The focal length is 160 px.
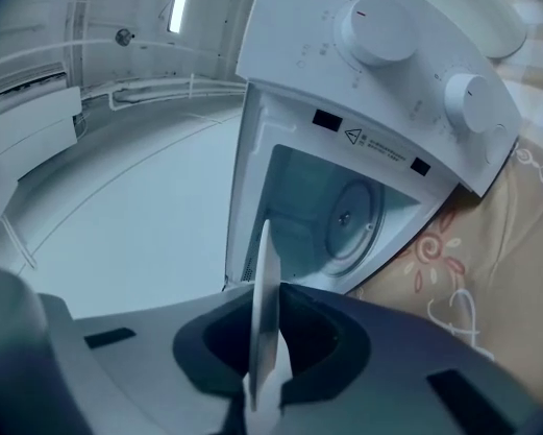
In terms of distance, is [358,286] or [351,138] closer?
[351,138]

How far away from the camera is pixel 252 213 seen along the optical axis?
189 millimetres

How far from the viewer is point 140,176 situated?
0.959 meters

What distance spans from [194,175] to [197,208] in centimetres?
37.7

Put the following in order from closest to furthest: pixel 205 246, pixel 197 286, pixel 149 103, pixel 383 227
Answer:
pixel 383 227
pixel 197 286
pixel 205 246
pixel 149 103

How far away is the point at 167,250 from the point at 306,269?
0.647 meters

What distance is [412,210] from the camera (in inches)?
5.82

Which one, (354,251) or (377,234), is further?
(354,251)

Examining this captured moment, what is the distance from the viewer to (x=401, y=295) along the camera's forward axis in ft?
0.553

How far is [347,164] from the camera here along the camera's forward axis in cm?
12.8

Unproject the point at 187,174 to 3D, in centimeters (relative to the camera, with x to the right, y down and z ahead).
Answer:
(-65.4, -32.4, 110.7)

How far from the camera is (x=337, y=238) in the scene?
32.8 cm

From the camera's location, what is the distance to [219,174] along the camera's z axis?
1.201 meters

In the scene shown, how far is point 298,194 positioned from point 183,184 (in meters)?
0.928

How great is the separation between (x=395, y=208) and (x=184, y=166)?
1.398 m

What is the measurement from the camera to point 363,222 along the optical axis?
24.8 centimetres

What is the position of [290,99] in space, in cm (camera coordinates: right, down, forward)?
(1.4, -9.0, 10.2)

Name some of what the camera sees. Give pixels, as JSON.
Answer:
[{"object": "plate", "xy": [266, 297]}]
